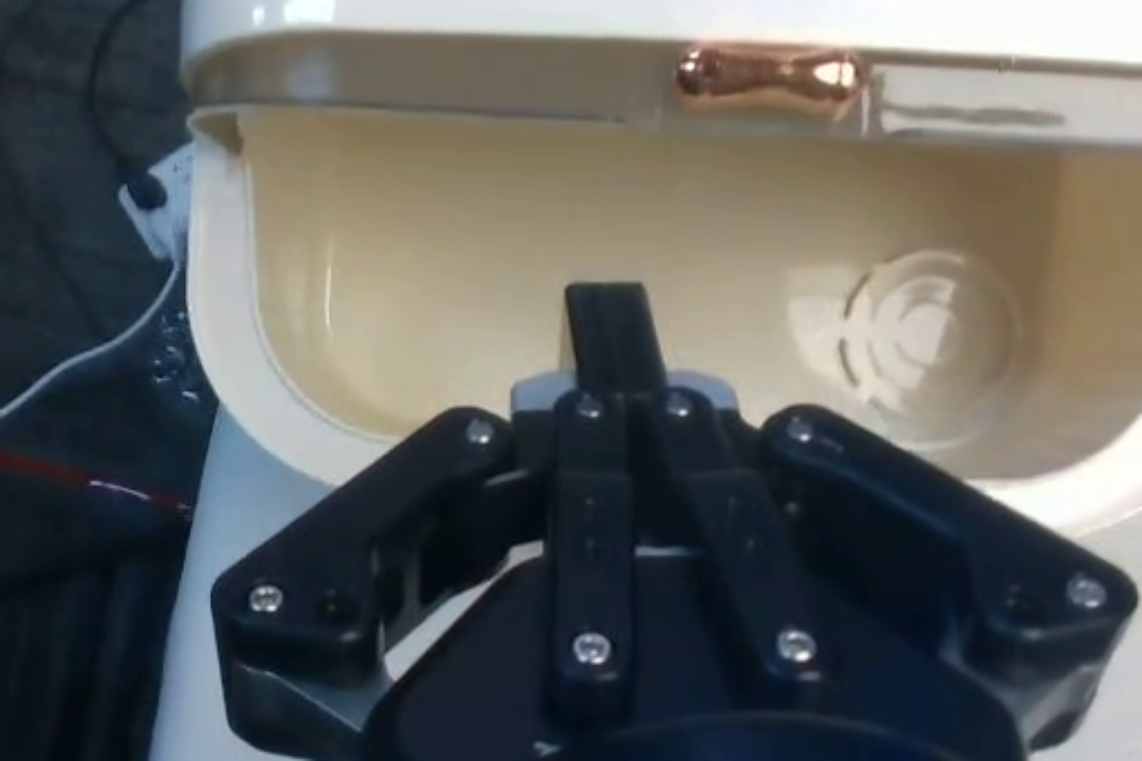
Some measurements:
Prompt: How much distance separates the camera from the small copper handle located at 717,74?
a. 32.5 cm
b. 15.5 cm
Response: a

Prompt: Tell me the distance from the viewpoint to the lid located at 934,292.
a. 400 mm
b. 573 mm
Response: b

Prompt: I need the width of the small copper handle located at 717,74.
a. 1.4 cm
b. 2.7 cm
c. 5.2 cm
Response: a

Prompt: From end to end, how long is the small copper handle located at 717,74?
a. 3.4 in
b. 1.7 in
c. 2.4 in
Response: b

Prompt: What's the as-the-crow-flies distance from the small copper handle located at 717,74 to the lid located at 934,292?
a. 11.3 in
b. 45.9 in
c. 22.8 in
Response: a

